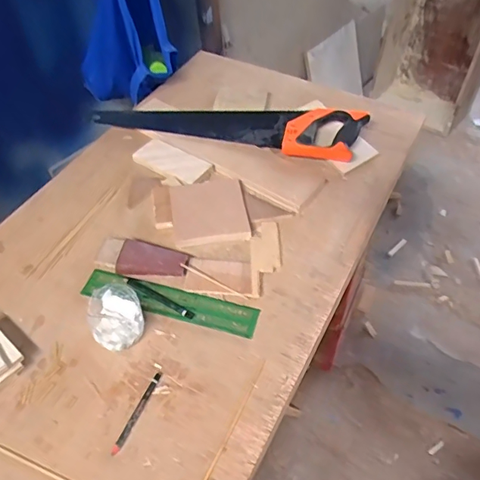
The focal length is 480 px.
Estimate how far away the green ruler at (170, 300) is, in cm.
66.8
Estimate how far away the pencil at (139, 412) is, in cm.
57.3
